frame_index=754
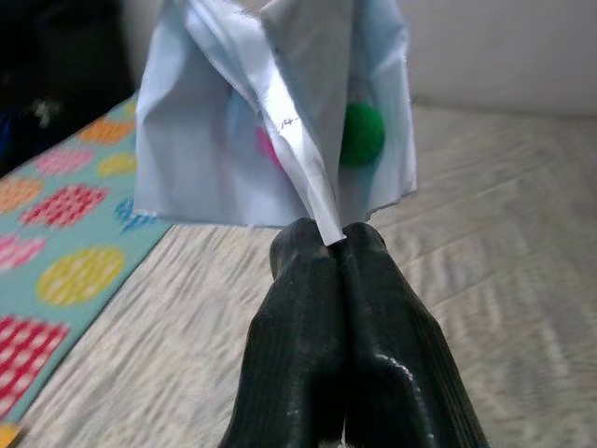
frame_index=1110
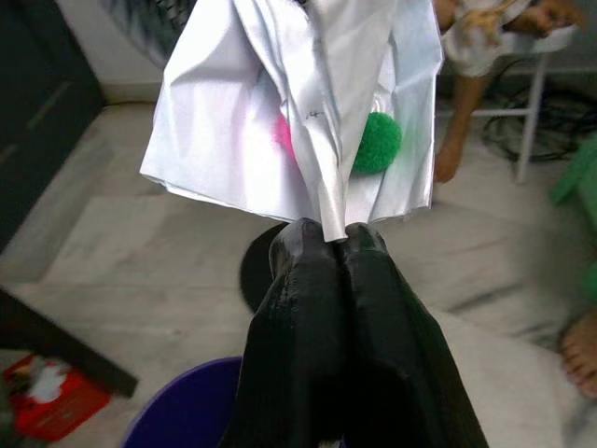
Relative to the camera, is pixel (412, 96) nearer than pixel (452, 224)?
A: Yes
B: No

A

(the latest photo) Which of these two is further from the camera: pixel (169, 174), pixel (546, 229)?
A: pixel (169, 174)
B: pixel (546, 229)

B

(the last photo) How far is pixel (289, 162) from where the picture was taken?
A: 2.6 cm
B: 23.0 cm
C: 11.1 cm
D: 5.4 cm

C

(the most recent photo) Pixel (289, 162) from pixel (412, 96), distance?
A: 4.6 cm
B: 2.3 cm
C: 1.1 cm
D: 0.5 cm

A

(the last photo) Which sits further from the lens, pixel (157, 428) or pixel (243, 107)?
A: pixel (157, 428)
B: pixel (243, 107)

A

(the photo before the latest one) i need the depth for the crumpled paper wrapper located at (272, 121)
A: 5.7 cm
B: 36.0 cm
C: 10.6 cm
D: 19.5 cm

C

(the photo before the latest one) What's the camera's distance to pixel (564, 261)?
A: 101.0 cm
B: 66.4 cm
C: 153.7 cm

B

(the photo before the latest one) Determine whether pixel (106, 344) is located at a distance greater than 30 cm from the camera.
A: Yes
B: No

A

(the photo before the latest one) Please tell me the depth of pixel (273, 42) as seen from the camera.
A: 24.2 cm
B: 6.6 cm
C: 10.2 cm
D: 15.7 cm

C

